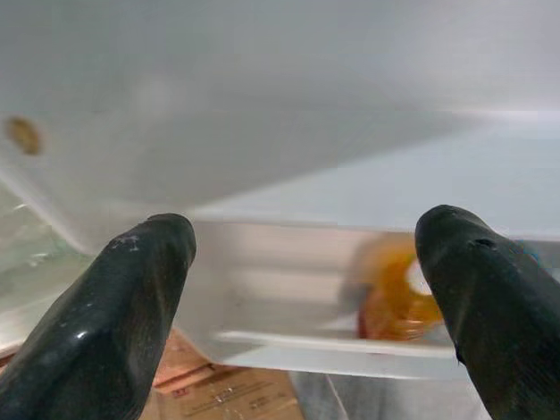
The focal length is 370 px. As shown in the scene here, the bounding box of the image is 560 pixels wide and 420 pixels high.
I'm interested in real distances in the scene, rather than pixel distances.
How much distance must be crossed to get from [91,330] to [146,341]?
0.048ft

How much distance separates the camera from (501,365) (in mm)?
66

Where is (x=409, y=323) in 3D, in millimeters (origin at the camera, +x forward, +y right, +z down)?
(331, 118, 103)

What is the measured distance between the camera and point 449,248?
8.3 centimetres

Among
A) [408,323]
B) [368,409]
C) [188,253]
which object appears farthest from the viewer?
[368,409]

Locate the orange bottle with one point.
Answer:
(397, 300)

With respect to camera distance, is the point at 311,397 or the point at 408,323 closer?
the point at 408,323

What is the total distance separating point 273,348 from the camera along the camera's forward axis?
0.427 metres

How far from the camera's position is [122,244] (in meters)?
0.074

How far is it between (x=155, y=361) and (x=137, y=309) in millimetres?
19

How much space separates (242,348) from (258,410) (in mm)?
332

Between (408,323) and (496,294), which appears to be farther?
(408,323)

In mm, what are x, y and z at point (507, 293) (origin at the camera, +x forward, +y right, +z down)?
(64, 40, 15)

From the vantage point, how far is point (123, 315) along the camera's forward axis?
0.200ft

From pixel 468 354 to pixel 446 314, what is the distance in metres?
0.012

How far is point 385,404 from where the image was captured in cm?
69.5

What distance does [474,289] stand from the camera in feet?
0.238

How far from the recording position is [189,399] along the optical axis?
2.284 ft
